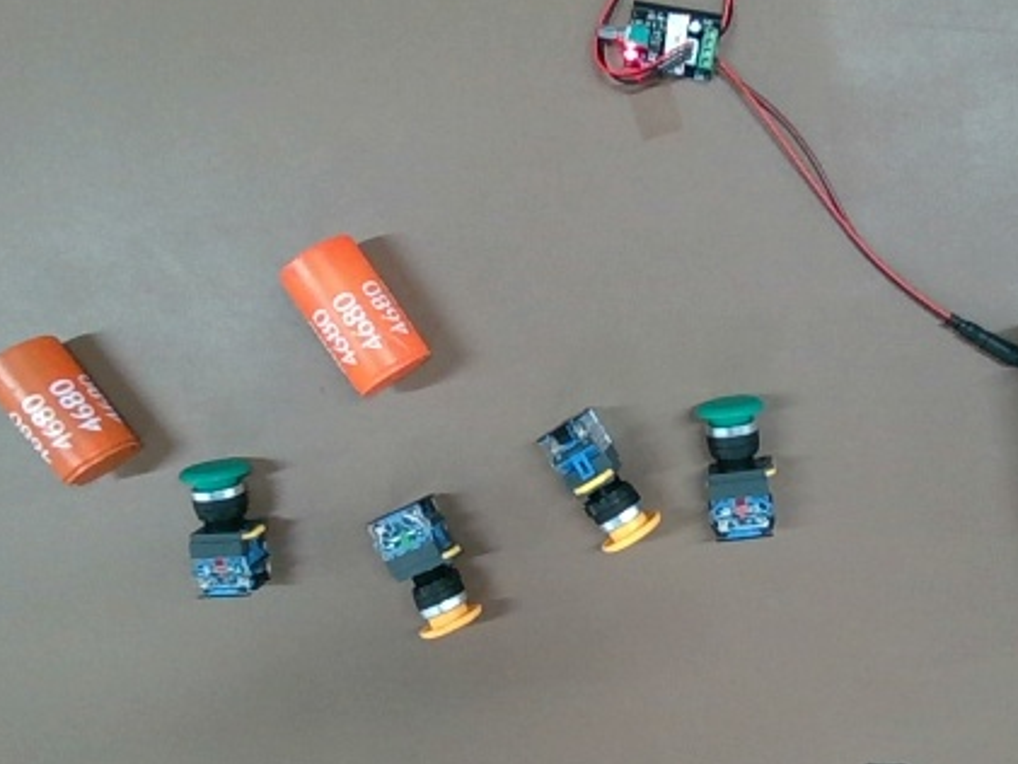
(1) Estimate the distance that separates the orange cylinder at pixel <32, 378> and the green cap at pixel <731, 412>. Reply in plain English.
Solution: Taking depth into account, the orange cylinder at pixel <32, 378> and the green cap at pixel <731, 412> are 39.5 centimeters apart.
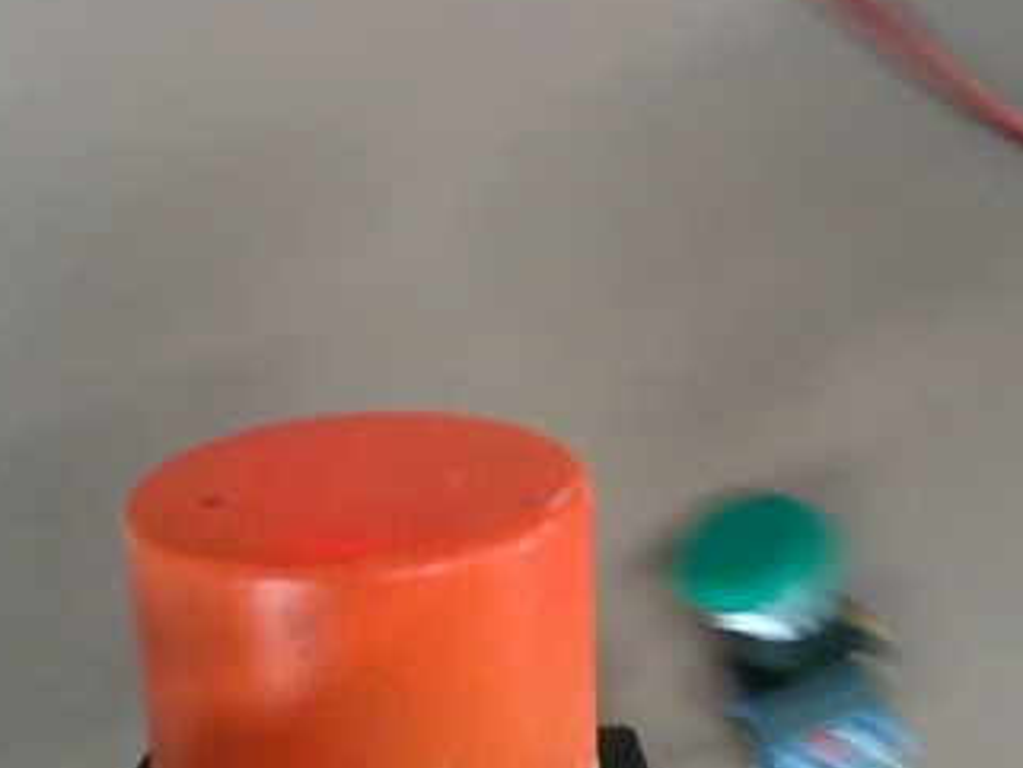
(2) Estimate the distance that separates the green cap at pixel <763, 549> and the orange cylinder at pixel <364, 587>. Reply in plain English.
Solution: Taking depth into account, the green cap at pixel <763, 549> and the orange cylinder at pixel <364, 587> are 20.6 centimeters apart.
